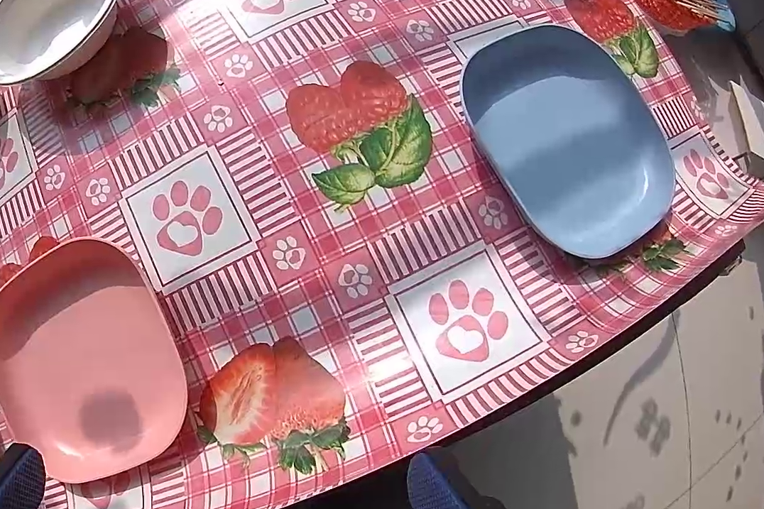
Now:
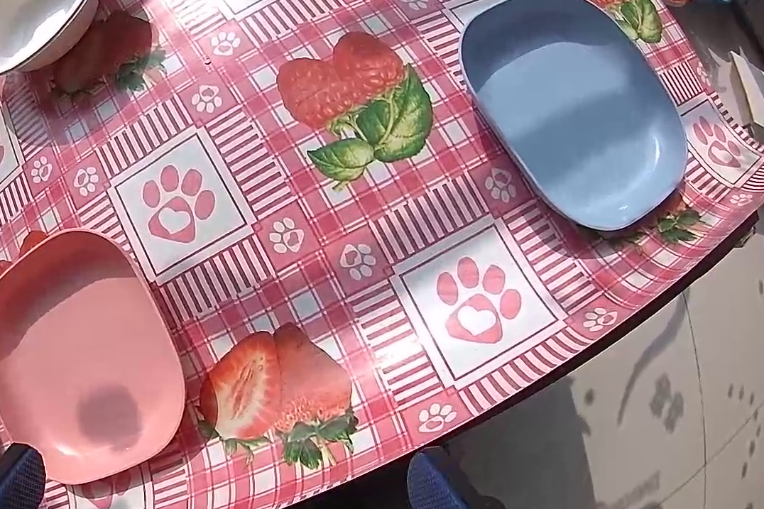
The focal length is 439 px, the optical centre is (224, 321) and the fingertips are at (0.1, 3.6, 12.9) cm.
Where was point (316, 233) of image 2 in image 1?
[317, 252]
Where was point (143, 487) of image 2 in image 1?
[141, 488]
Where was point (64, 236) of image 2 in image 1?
[75, 244]
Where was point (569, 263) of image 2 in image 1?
[555, 288]
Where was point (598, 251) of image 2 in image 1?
[584, 278]
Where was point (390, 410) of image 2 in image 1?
[381, 421]
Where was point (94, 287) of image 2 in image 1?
[102, 293]
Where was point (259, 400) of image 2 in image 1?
[257, 408]
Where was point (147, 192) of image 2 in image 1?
[157, 206]
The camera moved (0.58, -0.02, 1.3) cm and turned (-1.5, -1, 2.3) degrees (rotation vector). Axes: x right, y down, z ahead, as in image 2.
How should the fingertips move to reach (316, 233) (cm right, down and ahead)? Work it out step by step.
Same point in image 1: (317, 252)
Lens distortion: small
Without the rotation = (317, 252) rotated by (1.5, 1, -2.3) degrees = (322, 236)
Disparity in x = 322 − 316 = 6 px, too small to triangulate
Depth by eye ≈ 22.8 cm
Right of the camera ≈ 4.9 cm
Down from the camera ≈ -4.7 cm
Offset = (right, down, depth) − fingertips = (4.9, -4.7, 22.8) − (0.1, 3.6, 12.9) = (4.8, -8.3, 9.9) cm
Would closing now pinch that exact spot? no
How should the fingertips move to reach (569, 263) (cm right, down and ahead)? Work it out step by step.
Same point in image 1: (555, 288)
Lens distortion: too large to triangulate
Depth by eye ≈ 17.3 cm
Right of the camera ≈ 17.7 cm
Down from the camera ≈ -3.0 cm
Offset = (right, down, depth) − fingertips = (17.7, -3.0, 17.3) − (0.1, 3.6, 12.9) = (17.6, -6.6, 4.4) cm
Would closing now pinch that exact spot? no
